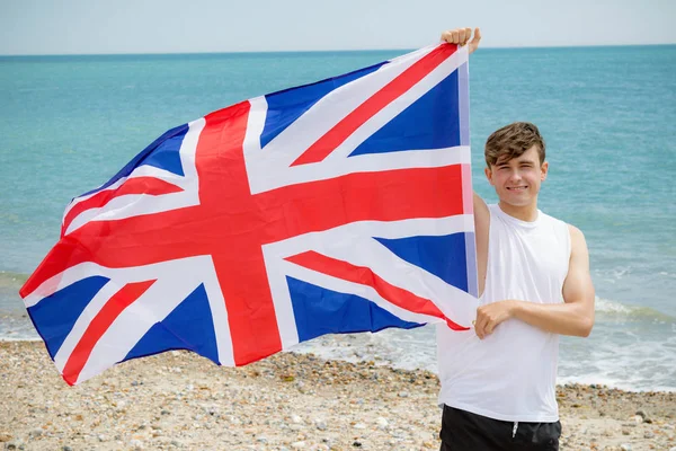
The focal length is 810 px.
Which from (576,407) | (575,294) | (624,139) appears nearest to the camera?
(575,294)

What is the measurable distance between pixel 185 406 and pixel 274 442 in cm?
112

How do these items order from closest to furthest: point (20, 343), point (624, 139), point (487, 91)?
point (20, 343) < point (624, 139) < point (487, 91)

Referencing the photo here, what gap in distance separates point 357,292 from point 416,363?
18.3 feet

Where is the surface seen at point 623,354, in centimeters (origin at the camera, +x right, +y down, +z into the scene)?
(334, 151, 946)

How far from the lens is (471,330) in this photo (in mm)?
3164

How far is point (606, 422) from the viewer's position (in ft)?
22.8

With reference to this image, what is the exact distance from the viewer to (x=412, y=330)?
1007 centimetres

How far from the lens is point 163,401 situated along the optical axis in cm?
677

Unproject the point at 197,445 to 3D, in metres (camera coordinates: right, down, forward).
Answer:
(-1.00, 1.58, 5.78)

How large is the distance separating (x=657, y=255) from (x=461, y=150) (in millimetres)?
12229

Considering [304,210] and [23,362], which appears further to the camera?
[23,362]

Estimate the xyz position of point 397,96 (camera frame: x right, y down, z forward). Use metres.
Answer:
(0.27, -0.58, 3.63)

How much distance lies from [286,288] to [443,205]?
2.56ft

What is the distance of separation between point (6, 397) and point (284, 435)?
2561 mm

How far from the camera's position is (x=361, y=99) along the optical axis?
3686 mm

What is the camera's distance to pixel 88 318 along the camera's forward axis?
3.57 meters

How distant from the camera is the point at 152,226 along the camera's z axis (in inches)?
143

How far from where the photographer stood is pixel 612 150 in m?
31.1

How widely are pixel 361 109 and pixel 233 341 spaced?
119 centimetres

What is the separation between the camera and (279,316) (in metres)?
3.59

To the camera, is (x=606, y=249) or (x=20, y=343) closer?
(x=20, y=343)

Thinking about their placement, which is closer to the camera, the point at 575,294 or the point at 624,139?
the point at 575,294
